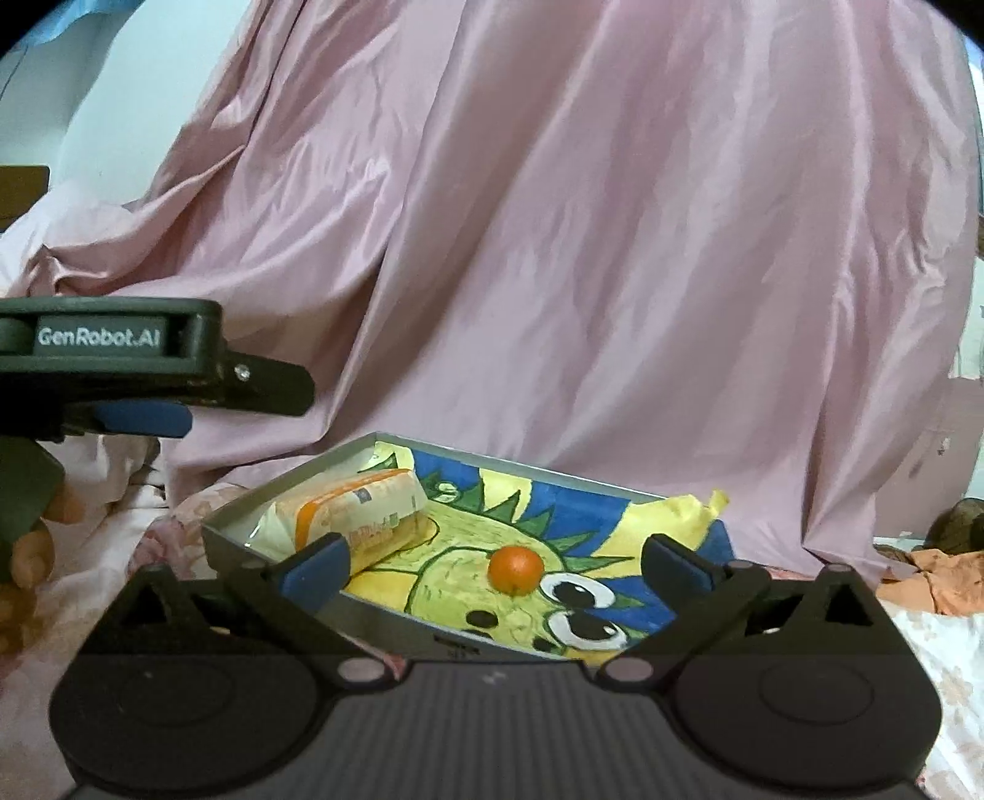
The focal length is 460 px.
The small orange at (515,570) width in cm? About 3.9 centimeters
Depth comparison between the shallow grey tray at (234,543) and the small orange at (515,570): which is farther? The small orange
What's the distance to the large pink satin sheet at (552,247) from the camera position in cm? About 46.5 centimeters
